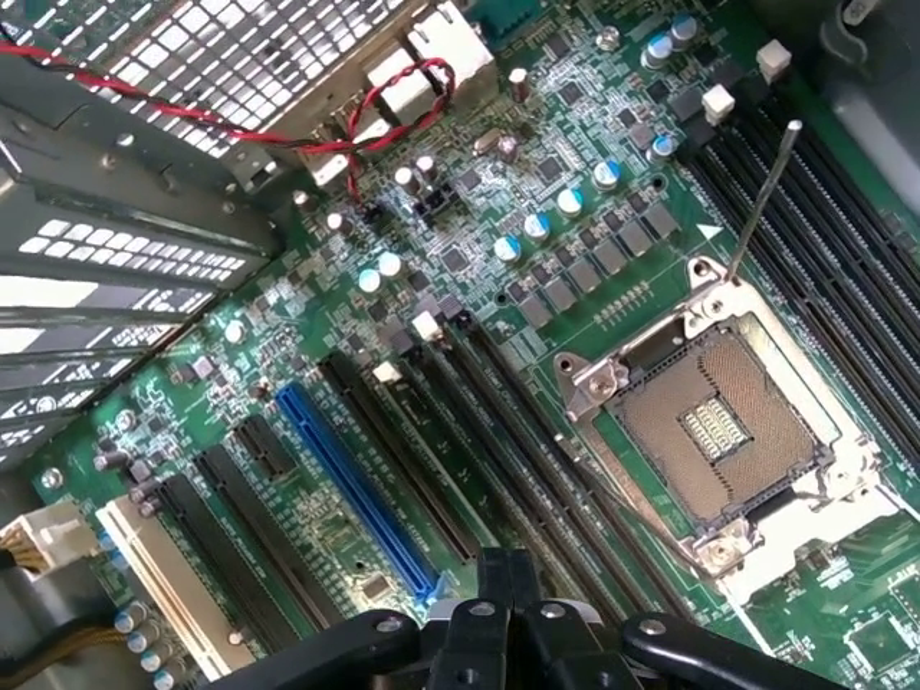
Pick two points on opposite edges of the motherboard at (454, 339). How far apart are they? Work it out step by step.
Actual size: about 26.0 cm
Endpoints: (183, 336), (909, 346)
Size in the image = sqrt((909 - 183)^2 + (346 - 336)^2) = 726 px
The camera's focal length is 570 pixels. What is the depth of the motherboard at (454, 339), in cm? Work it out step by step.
Depth = focal length * actual size / size in the image = 570 * 26.0 / 726 = 20.4 cm
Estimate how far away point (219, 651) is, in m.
0.208
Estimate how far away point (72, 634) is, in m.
0.210
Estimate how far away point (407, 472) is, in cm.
20.2
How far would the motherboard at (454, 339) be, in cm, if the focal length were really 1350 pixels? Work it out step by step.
Depth = focal length * actual size / size in the image = 1350 * 26.0 / 726 = 48.3 cm
